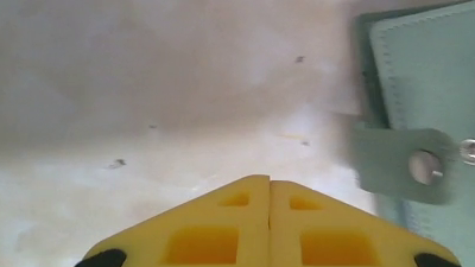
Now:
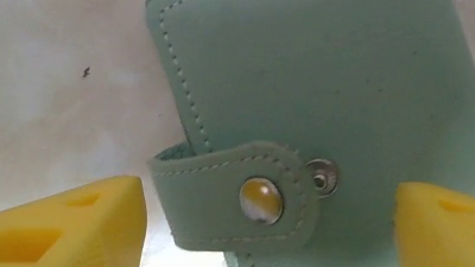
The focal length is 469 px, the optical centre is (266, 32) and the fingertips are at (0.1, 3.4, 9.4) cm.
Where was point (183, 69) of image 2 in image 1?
[392, 71]
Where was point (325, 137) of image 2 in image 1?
out of view
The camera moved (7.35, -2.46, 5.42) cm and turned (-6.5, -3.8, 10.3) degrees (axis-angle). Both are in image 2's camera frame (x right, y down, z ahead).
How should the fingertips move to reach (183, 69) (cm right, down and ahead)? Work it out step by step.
Match in image 1: (392, 71)
Lens distortion: small
Without the rotation = (392, 71) rotated by (6.5, 3.8, -10.3) degrees = (426, -8)
Shift in x = 426 − 183 = 243 px
Pixels from centre = 426 − 266 = 160 px
Depth = (focal length × move right − pixels from centre × move ahead) / shift = (469 × 7.35 − 160 × 5.42) / 243 = (3447.15 − 867.2) / 243 = 2579.95 / 243 = 10.6 cm
Right of the camera = (x − centre x) × depth / focal length = (183 − 266) × 10.6 / 469 = -1.9 cm
Down from the camera = (y − centre y) × depth / focal length = (69 − 32) × 10.6 / 469 = 0.8 cm
From the fingertips = (right, down, depth) − fingertips = (-1.9, 0.8, 10.6) − (0.1, 3.4, 9.4) = (-2.0, -2.6, 1.2) cm
Between the fingers? no
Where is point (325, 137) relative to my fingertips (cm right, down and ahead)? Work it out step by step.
Match in image 1: out of view, so can't triangulate
Depth by eye ≈ 10.5 cm
Right of the camera = (x − centre x) × depth / focal length = (325 − 266) × 10.5 / 469 = 1.3 cm
Down from the camera = (y − centre y) × depth / focal length = (137 − 32) × 10.5 / 469 = 2.4 cm
From the fingertips = (right, down, depth) − fingertips = (1.3, 2.4, 10.5) − (0.1, 3.4, 9.4) = (1.2, -1.0, 1.1) cm
Between the fingers? maybe
